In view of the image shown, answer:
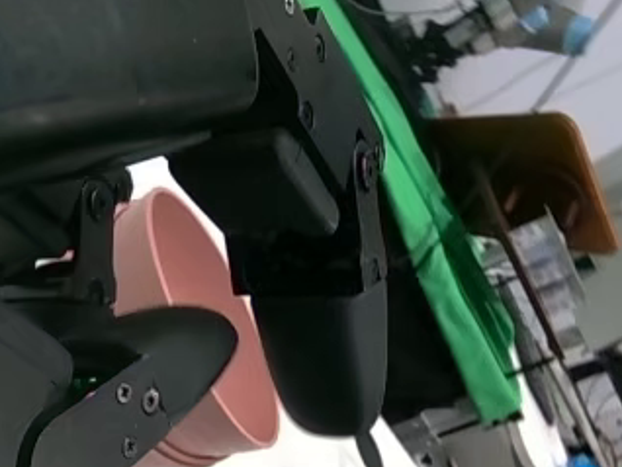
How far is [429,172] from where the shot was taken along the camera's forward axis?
4.047 ft

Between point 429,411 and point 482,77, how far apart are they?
1.20 metres

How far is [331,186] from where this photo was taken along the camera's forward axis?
134 millimetres

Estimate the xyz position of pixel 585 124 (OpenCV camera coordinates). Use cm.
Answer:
(81.1, -32.0, 237.4)

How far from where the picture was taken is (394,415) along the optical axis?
1.15 metres

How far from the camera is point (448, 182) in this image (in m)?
1.31

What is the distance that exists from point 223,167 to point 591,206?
1.14m

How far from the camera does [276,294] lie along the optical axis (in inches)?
5.69

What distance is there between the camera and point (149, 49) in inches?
3.19

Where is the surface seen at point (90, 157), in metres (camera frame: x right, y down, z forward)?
(-0.022, -0.007, 0.077)

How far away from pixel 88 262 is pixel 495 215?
41.56 inches

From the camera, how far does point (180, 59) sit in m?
0.09

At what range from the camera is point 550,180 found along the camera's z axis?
1210mm

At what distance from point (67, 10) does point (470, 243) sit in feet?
3.91

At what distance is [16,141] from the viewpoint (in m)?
0.07

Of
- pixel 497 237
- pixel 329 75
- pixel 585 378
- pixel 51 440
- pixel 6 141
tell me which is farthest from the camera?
pixel 585 378

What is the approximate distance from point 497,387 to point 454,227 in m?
0.24

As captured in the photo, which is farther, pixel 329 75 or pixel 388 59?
pixel 388 59

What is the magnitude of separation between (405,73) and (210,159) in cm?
141.2

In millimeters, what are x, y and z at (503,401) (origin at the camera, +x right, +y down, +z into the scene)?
(283, 248, 1137)

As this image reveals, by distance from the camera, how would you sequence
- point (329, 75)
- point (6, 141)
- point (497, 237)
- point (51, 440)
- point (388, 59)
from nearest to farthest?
1. point (6, 141)
2. point (51, 440)
3. point (329, 75)
4. point (497, 237)
5. point (388, 59)

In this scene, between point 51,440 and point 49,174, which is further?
point 51,440
